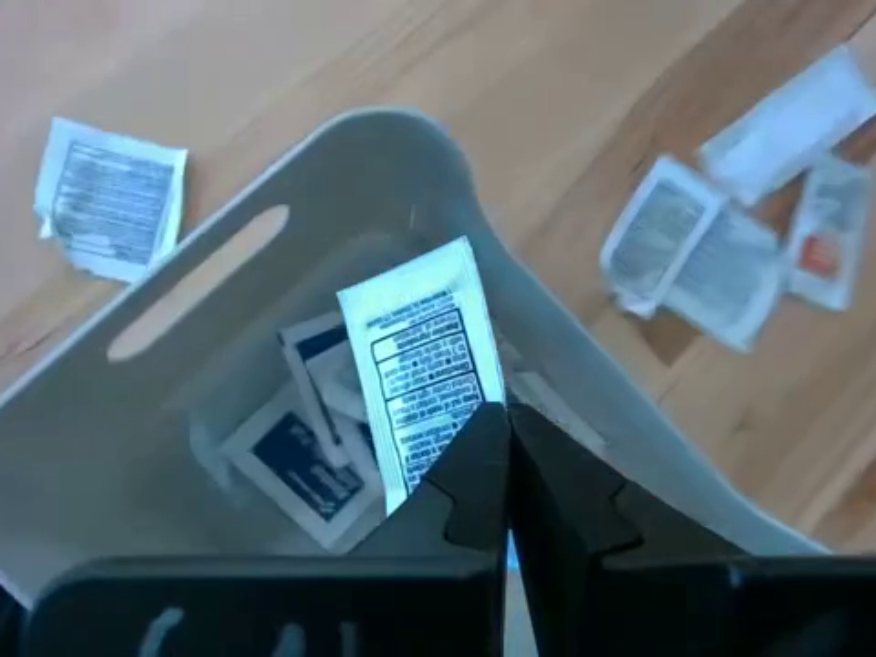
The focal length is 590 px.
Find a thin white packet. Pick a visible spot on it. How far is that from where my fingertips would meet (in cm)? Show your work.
Where the fingertips would meet: pixel (511, 437), depth: about 11.0 cm
Thin white packet: pixel (674, 208), depth: about 23.8 cm
Ahead = object depth - fingertip depth = 23.8 - 11.0 = 12.8 cm
Right of the fingertips: about 7.8 cm
Down from the fingertips: about -6.9 cm
Total distance = sqrt(ahead^2 + right^2 + down^2) = sqrt(12.8^2 + 7.8^2 + (-6.9)^2) = 16.5 cm
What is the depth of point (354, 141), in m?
0.146
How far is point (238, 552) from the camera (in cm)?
19.9
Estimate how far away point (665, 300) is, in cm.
23.5
